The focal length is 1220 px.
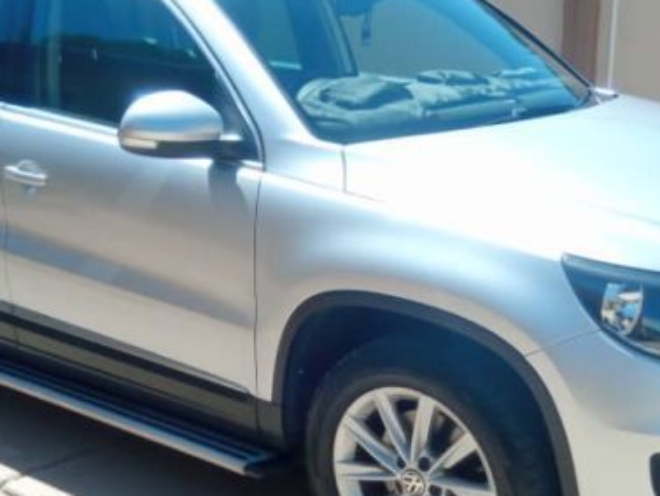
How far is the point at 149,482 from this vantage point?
172 inches

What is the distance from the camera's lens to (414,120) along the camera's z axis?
12.4 ft

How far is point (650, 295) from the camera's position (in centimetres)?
292

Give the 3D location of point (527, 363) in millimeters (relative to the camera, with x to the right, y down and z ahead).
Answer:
(492, 288, 3014)

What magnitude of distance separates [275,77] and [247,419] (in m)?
1.05

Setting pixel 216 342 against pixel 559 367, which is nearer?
pixel 559 367

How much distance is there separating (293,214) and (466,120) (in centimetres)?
73

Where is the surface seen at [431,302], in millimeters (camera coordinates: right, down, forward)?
(264, 142, 3158)

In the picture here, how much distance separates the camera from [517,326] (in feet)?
9.86

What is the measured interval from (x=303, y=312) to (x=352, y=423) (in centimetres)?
34

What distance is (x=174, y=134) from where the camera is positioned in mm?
3519

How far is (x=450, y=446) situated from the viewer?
3.26 meters

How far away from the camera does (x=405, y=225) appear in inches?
128

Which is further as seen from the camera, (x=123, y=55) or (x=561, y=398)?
(x=123, y=55)

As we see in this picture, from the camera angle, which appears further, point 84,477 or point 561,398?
point 84,477

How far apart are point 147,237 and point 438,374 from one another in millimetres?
1118

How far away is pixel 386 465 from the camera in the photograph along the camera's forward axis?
3389mm

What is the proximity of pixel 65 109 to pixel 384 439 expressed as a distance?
1655mm

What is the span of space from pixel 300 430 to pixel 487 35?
1752mm

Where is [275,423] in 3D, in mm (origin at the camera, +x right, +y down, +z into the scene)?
(-163, 528, 3661)

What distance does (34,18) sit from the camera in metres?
4.37

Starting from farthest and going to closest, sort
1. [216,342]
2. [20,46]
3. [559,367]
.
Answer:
1. [20,46]
2. [216,342]
3. [559,367]

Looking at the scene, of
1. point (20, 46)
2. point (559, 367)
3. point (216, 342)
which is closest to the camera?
point (559, 367)
